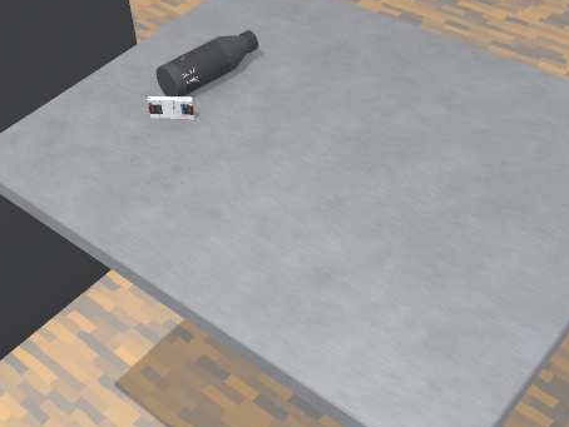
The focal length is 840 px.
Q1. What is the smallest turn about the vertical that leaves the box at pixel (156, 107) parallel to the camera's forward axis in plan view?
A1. 81 deg

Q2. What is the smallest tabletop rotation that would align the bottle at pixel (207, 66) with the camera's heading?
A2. 51 deg

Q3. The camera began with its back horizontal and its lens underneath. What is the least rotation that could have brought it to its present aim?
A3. 45 deg

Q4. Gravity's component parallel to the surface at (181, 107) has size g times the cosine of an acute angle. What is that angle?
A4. 1 deg

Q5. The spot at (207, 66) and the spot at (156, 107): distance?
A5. 4 inches

